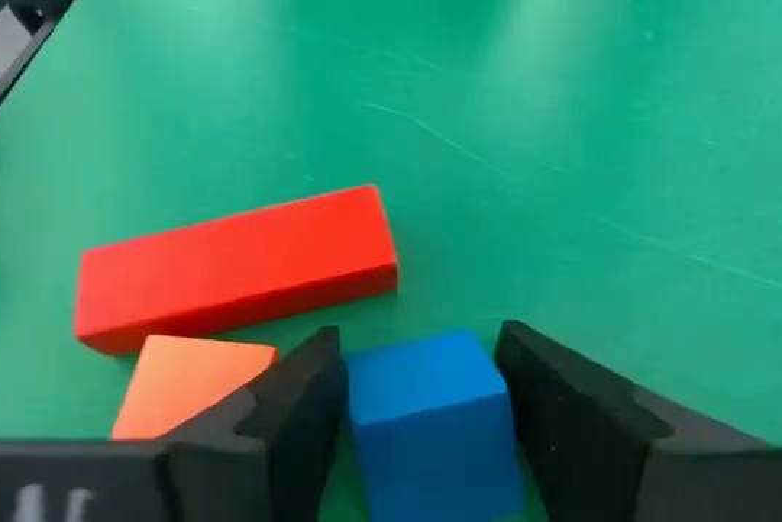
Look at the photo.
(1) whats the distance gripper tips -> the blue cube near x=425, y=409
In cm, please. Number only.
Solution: 2.1
